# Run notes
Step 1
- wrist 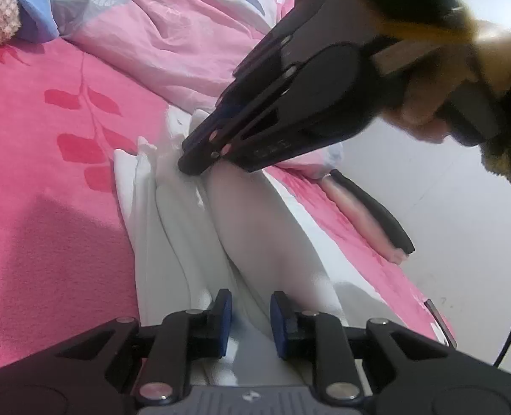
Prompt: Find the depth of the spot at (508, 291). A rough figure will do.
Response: It's 114 cm away.

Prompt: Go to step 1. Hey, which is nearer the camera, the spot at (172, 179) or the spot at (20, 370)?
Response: Going with the spot at (20, 370).

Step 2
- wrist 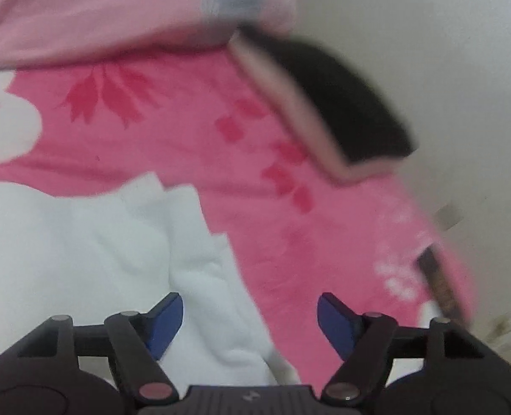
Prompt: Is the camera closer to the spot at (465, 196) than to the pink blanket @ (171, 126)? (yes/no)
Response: no

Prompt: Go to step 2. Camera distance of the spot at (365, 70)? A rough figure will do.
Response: 123 cm or so.

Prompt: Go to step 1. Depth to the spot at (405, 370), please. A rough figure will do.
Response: It's about 6 cm away.

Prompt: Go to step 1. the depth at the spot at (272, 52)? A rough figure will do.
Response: Somewhere near 18 cm.

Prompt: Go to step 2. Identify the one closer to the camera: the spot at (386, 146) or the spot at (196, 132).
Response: The spot at (196, 132), it seems.

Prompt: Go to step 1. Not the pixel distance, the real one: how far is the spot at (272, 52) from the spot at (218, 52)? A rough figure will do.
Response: Estimated: 45 cm.

